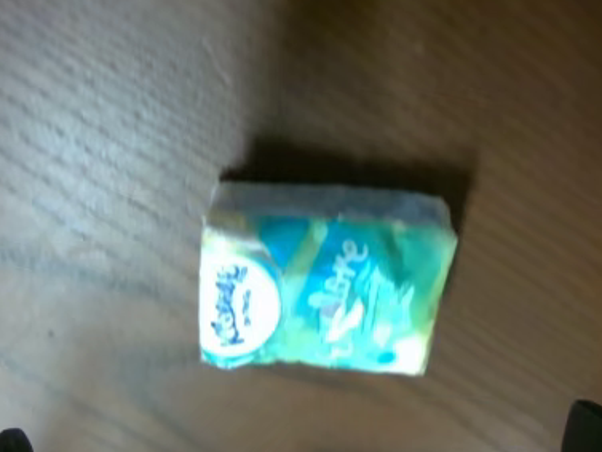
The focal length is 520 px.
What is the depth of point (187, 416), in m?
0.222
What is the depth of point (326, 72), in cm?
14.5
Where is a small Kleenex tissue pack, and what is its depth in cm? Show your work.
Pixel: (328, 256)
Opposite edges: (199, 274), (442, 282)
Span in the image = sqrt((442 - 199)^2 + (282 - 274)^2) = 243 px
Real span: about 6.8 cm
Distance = focal length * real span / span in the image = 520 * 6.8 / 243 = 14.6 cm
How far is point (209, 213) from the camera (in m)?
0.142
